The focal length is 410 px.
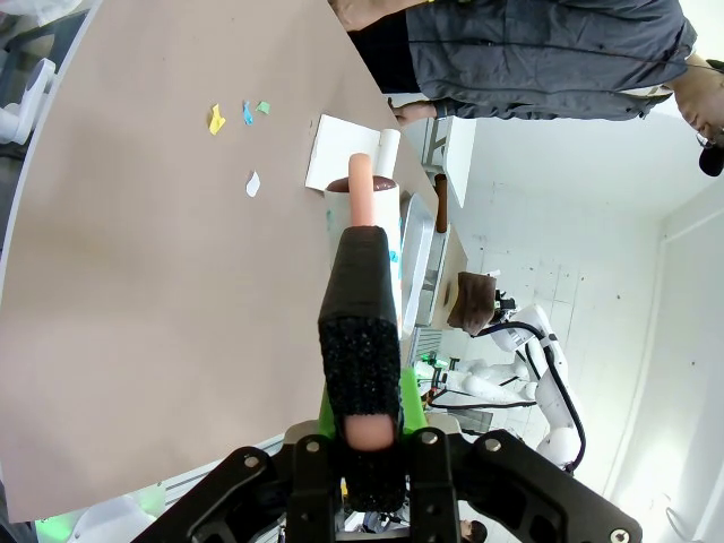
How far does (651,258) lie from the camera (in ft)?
11.204

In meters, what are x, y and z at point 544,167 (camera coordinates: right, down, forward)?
(1.648, -1.177, 3.507)

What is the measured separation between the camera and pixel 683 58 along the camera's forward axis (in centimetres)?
56.1

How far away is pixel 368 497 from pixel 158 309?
0.928ft

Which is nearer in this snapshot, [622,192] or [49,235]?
[49,235]

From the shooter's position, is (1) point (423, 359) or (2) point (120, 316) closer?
(2) point (120, 316)

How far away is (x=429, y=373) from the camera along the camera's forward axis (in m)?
2.412

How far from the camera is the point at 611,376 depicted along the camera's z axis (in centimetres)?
346.2

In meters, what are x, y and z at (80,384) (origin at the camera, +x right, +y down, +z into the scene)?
(-0.220, 0.069, 0.251)

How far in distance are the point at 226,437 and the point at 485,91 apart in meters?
0.829

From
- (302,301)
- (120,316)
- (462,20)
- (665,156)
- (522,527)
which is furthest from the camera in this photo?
(665,156)

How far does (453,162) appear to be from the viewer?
152.9 cm

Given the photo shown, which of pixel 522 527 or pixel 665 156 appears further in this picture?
pixel 665 156

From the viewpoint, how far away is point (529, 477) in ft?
0.292

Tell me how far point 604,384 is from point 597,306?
0.776 meters

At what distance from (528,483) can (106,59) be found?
0.332 m

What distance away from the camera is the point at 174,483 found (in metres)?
0.555

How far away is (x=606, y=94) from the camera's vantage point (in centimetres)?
71.7

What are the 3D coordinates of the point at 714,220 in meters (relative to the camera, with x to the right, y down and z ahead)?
(2.630, -0.554, 2.301)

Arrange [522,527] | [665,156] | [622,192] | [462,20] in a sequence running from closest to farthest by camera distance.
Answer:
[522,527]
[462,20]
[665,156]
[622,192]

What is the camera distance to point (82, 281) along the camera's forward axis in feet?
0.798

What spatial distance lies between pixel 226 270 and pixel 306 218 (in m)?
0.165

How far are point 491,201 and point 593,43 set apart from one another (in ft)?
12.610
